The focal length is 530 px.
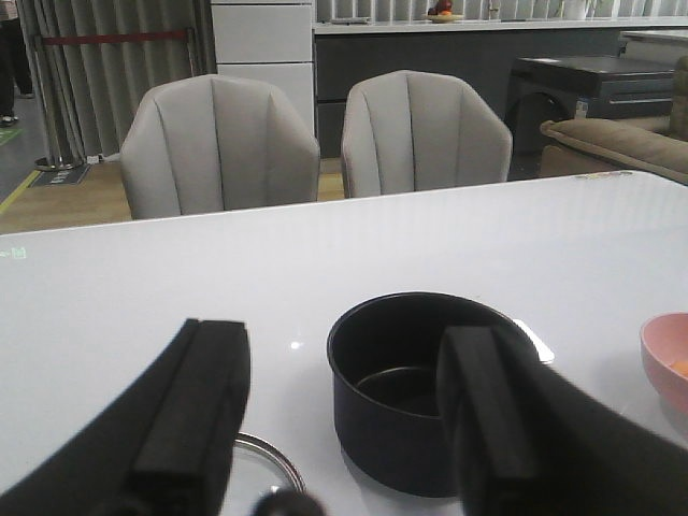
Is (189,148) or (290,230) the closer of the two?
(290,230)

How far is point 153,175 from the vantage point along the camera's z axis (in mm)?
1238

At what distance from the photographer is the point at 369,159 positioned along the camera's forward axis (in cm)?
136.0

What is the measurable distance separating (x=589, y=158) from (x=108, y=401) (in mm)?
1635

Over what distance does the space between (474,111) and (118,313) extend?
107.8 cm

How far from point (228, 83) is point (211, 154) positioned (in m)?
0.192

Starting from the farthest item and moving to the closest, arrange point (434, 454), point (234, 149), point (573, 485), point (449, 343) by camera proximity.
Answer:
point (234, 149)
point (434, 454)
point (449, 343)
point (573, 485)

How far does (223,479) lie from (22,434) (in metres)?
0.478

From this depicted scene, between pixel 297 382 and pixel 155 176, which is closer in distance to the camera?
pixel 297 382

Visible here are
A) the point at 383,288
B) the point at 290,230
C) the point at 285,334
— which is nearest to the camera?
the point at 285,334

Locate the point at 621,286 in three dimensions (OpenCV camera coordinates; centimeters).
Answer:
(36.3, 6.9, 69.6)

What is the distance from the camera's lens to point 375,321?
50.0 cm

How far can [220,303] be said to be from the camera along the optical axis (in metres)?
0.660

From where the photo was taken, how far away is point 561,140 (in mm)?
1830

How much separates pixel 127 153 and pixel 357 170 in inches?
21.22

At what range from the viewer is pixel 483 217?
91.1cm

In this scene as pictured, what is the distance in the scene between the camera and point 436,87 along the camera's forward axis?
1449mm

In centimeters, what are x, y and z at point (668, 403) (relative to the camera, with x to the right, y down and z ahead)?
(29.7, 15.6, 48.8)

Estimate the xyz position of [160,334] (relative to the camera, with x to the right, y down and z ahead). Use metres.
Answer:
(-0.209, 0.114, 0.600)

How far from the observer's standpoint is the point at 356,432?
16.14 inches

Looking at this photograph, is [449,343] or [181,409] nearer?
[181,409]

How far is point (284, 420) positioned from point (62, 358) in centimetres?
26.3

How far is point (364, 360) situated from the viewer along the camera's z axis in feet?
1.664
